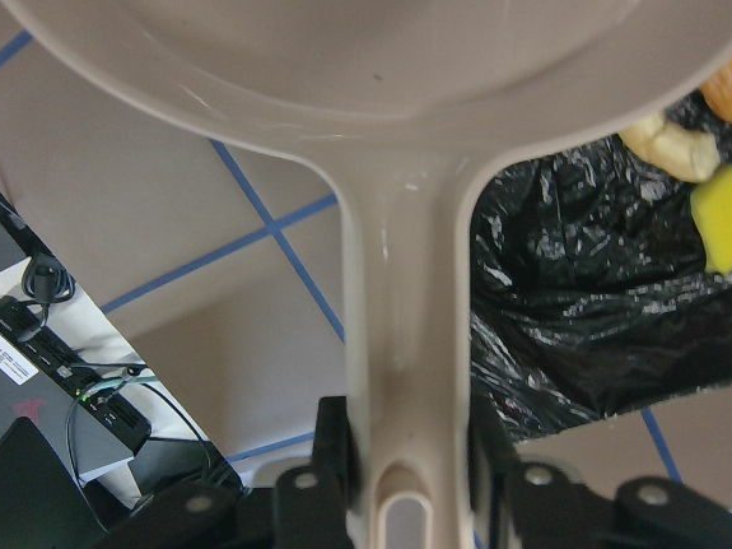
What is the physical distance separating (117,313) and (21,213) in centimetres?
13.8

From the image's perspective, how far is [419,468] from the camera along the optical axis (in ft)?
0.47

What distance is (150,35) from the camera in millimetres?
178

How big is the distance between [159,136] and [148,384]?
14.50 inches

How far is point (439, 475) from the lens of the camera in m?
0.14

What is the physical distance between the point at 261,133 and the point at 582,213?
0.37 metres

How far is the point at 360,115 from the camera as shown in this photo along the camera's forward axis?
0.635 ft

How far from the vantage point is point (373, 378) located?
0.14 metres

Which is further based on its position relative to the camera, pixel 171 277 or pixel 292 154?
pixel 171 277

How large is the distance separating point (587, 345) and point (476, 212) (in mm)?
139

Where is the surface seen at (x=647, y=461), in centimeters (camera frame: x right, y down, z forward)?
(28.6, 19.1, 60.2)

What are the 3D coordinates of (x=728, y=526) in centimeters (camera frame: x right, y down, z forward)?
(5.8, 4.1, 9.5)

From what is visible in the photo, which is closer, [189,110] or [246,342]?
[189,110]

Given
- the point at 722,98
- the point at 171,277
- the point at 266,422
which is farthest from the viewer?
the point at 266,422

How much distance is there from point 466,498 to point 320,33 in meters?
0.14

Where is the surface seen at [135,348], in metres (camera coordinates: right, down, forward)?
(-0.256, 0.082, 0.659)

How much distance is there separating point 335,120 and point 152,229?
438 mm

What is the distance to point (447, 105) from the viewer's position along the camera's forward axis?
0.20m

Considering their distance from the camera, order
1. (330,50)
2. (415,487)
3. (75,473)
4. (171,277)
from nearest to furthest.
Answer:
1. (415,487)
2. (330,50)
3. (171,277)
4. (75,473)

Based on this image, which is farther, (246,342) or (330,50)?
(246,342)

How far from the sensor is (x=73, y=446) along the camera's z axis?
0.80m

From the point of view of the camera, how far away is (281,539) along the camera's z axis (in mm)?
85

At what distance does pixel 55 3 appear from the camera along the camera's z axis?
0.497ft
